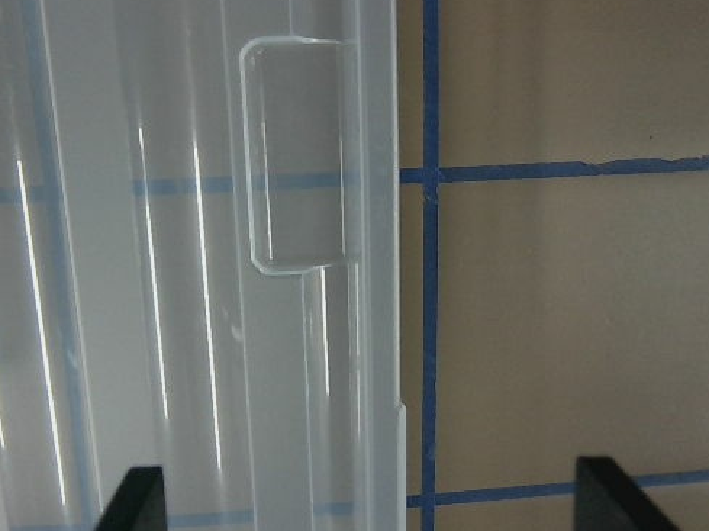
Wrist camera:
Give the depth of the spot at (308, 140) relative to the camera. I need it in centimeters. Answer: Roughly 42.6 centimeters from the viewpoint.
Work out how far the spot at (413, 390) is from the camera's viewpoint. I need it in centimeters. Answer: Roughly 48.3 centimeters.
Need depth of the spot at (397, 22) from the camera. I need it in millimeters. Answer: It's about 414 millimeters away.
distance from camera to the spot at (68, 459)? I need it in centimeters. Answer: The depth is 45.9 centimeters.
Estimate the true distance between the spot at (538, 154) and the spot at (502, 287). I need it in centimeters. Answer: That's roughly 9.3 centimeters.
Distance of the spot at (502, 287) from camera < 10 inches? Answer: no
